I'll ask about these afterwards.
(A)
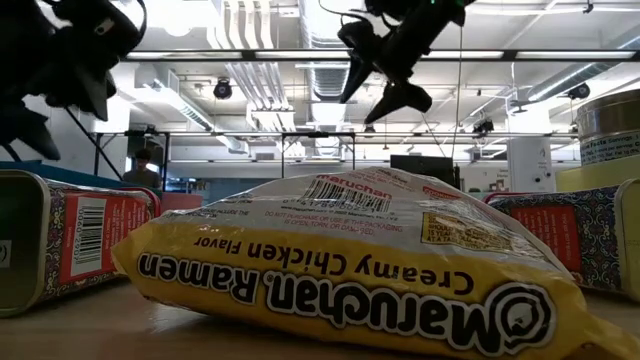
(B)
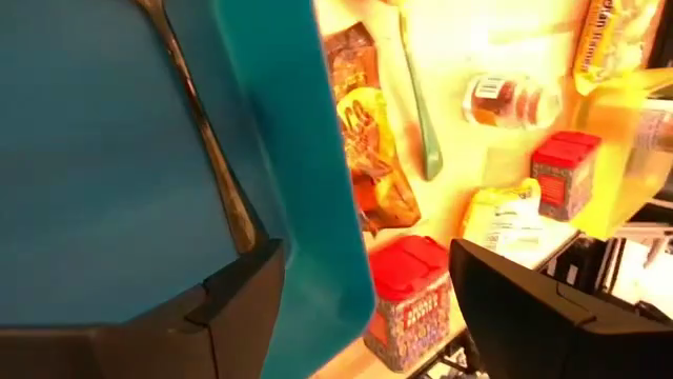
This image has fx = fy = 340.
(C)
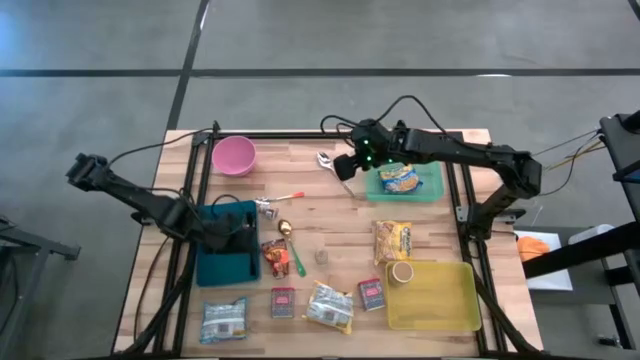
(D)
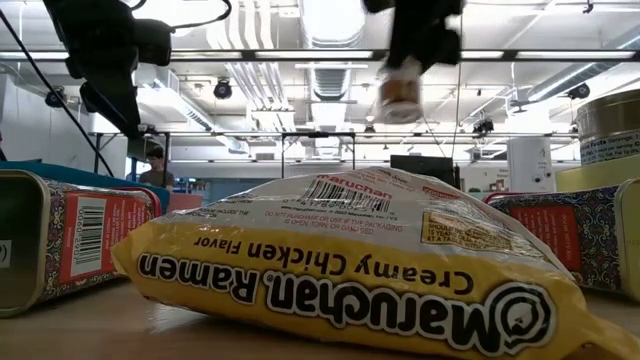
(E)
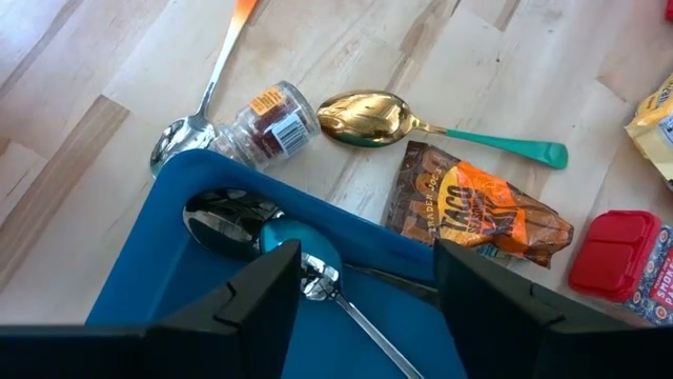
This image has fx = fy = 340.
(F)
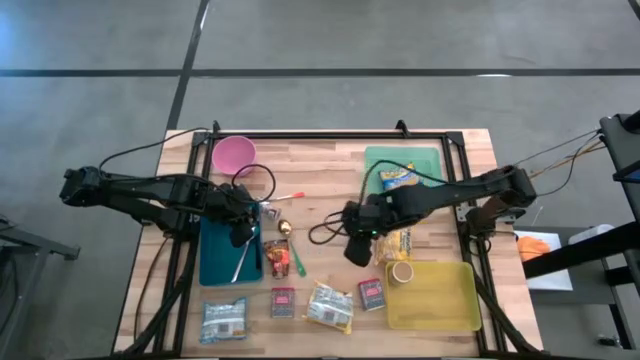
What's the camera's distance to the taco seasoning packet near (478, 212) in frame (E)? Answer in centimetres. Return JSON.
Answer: {"answer_cm": 23.1}
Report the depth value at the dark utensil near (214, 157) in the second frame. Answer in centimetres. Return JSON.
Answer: {"answer_cm": 16.3}
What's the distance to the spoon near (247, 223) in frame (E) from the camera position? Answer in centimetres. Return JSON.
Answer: {"answer_cm": 18.7}
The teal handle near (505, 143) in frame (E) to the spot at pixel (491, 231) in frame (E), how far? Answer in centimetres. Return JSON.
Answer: {"answer_cm": 7.0}
